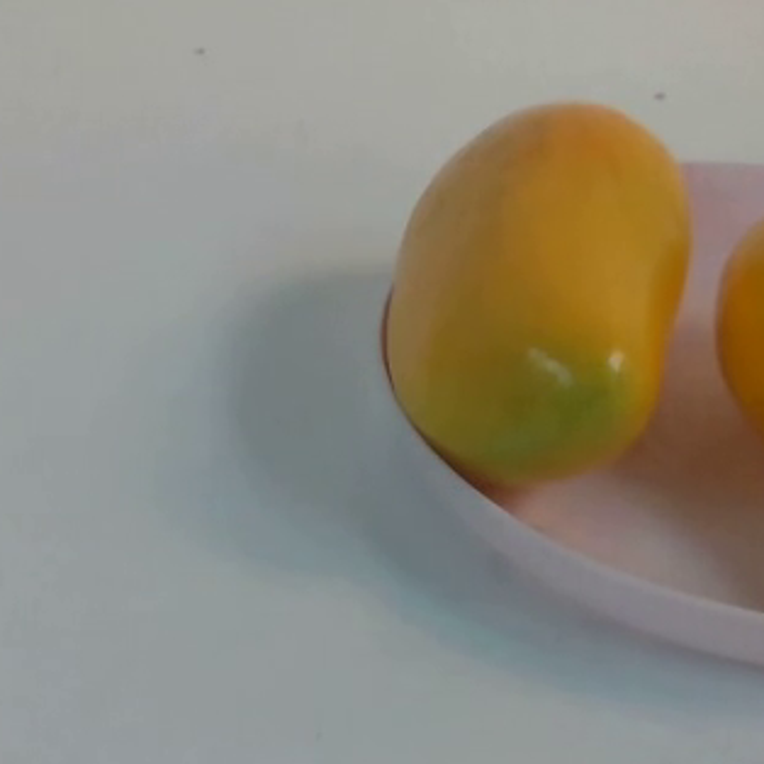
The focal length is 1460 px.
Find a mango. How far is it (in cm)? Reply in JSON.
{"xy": [546, 242], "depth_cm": 29.2}
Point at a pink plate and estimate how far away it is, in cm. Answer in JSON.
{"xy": [697, 541], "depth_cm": 31.8}
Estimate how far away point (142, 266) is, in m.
0.414
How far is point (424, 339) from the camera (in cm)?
29.9
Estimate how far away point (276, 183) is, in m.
0.448
